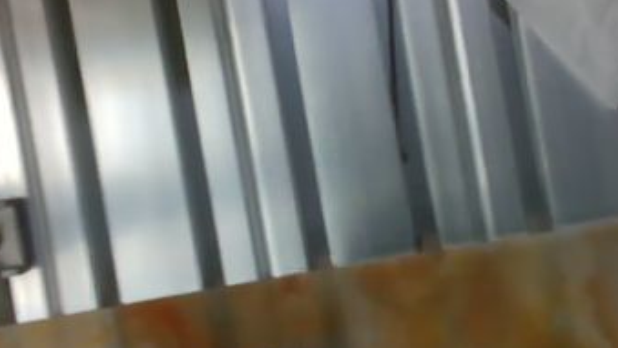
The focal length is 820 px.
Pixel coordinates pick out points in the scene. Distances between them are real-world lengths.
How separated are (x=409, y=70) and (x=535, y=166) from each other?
5.6 cm

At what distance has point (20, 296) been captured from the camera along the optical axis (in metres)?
0.31

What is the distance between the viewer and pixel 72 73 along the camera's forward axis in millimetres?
303

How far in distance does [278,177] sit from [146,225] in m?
0.05

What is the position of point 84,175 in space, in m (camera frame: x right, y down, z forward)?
(-0.083, 0.001, 0.304)

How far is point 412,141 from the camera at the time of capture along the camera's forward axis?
29.7 centimetres

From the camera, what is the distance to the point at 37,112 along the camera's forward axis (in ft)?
0.99

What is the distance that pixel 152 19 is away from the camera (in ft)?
0.98

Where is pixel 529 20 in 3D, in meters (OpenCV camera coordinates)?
(0.078, -0.054, 0.292)

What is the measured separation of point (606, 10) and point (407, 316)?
5.06 inches

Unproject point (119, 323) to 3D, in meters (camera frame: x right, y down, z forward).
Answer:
(-0.070, 0.055, 0.305)

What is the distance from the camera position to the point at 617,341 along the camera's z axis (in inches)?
11.70

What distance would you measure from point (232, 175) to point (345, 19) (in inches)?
2.77

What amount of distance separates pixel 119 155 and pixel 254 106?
0.05 meters

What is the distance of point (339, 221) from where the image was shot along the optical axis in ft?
0.98

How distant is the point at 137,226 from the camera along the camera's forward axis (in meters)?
0.30

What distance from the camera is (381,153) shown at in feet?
0.98
